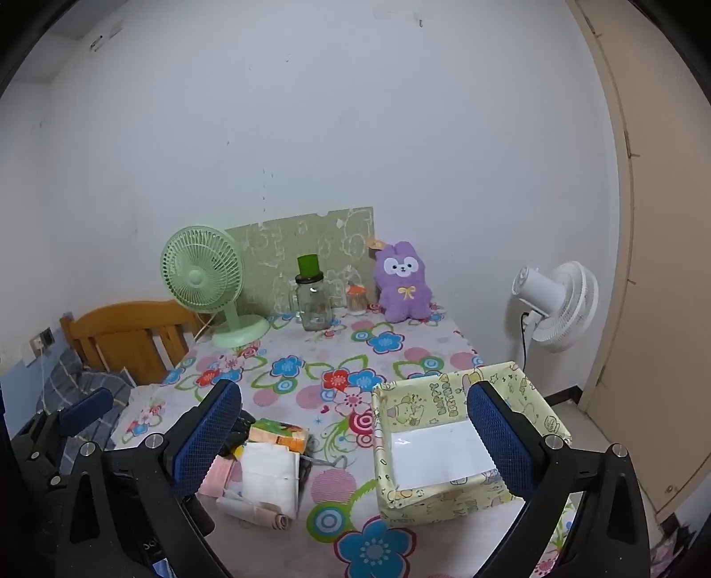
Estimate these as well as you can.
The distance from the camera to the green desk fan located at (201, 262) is 53.0 centimetres.
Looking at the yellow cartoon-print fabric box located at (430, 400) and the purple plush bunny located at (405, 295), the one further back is the purple plush bunny.
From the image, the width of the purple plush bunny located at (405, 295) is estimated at 12.1 centimetres.
